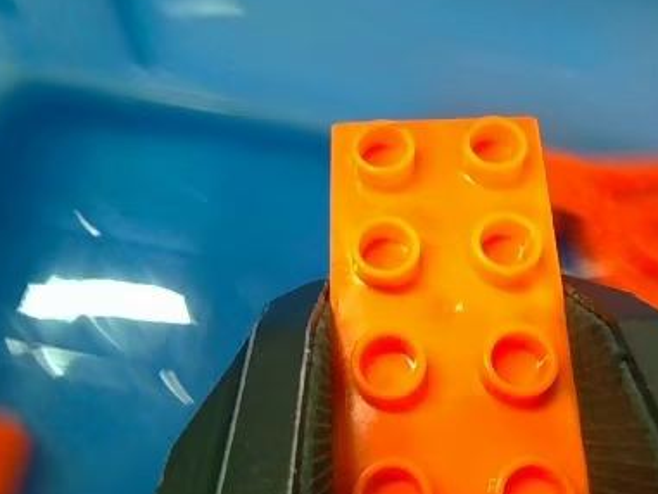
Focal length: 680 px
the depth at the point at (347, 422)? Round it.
8cm

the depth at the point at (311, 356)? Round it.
8cm

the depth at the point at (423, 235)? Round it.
9cm

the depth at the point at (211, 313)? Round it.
15cm

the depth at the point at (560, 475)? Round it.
8cm

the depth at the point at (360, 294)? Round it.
9cm

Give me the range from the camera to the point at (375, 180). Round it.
10cm

